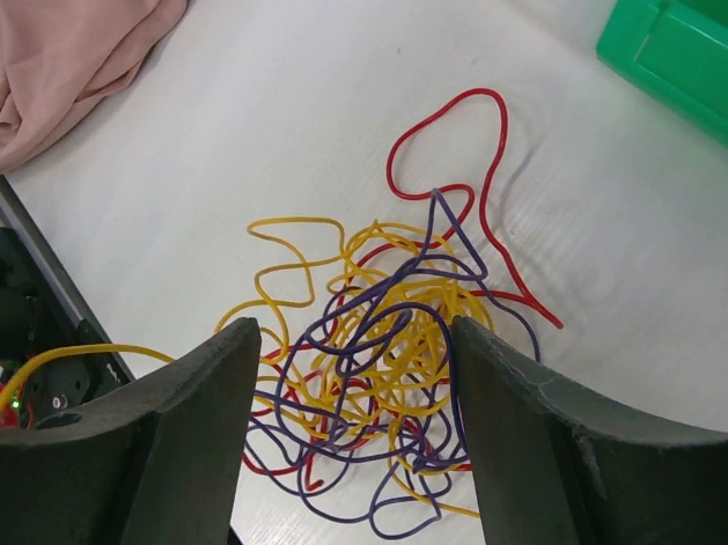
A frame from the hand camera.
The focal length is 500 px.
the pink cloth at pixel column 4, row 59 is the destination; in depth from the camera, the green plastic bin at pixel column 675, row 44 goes farther
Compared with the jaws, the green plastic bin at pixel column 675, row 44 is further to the right in the image.
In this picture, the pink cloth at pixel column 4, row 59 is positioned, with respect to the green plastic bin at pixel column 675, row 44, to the left.
